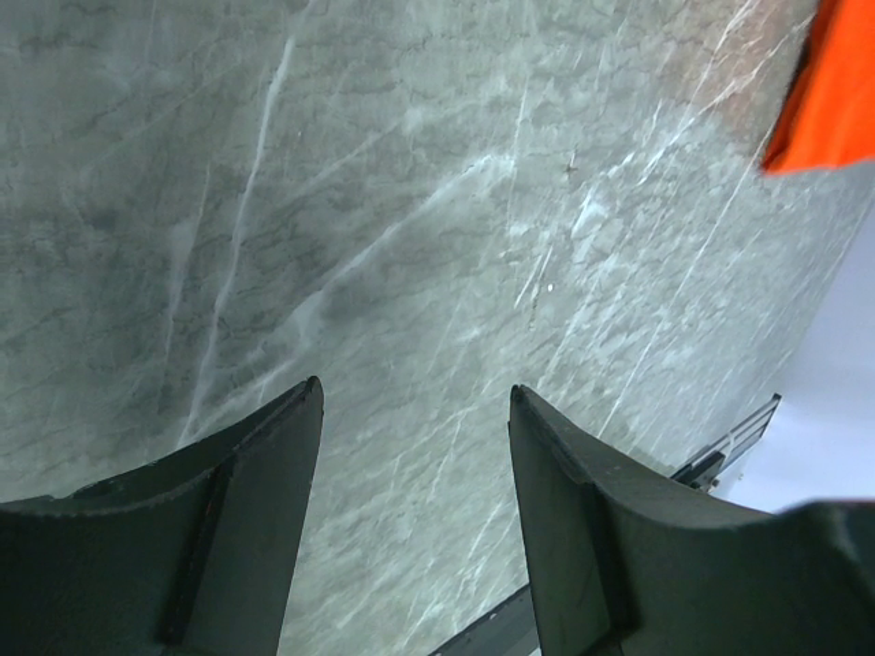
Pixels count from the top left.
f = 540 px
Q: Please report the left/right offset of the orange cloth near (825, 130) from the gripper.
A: Right 0.255 m
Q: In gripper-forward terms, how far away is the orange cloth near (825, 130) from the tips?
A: Roughly 0.241 m
